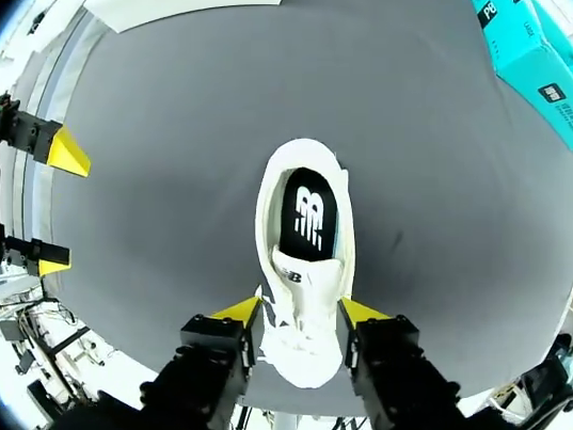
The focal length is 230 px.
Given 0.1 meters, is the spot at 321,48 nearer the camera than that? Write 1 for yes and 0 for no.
0
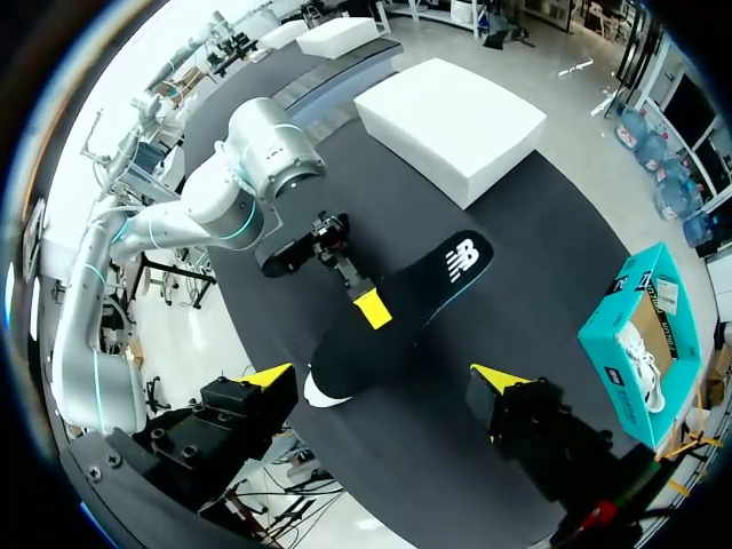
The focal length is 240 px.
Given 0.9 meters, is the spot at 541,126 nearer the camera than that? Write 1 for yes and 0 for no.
1
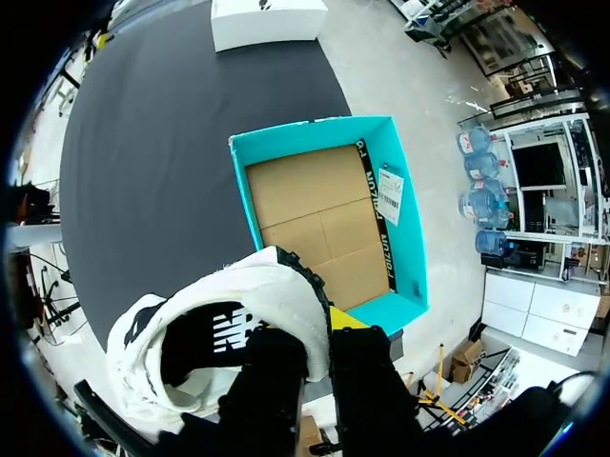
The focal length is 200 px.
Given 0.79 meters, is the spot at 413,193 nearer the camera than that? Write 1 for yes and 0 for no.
1
